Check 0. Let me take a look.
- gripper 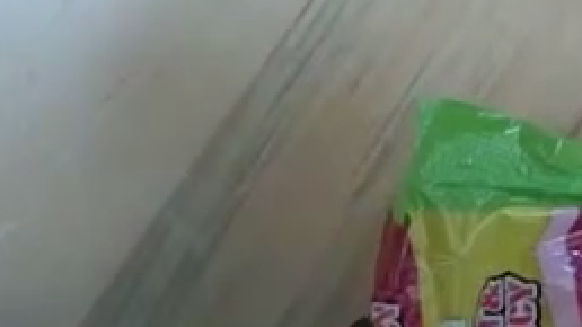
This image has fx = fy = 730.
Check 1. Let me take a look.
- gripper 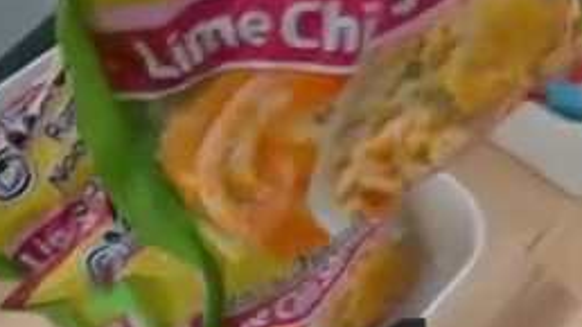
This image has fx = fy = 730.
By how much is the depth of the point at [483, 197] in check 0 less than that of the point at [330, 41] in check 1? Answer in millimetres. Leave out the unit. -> 43
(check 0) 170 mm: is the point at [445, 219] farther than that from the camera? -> no
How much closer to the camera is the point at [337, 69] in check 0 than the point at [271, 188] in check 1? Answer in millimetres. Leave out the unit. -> 32
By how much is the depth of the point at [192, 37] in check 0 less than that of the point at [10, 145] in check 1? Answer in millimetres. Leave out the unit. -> 169
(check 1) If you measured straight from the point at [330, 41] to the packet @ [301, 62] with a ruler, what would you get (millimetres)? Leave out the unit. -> 7
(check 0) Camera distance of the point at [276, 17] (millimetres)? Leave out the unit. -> 125
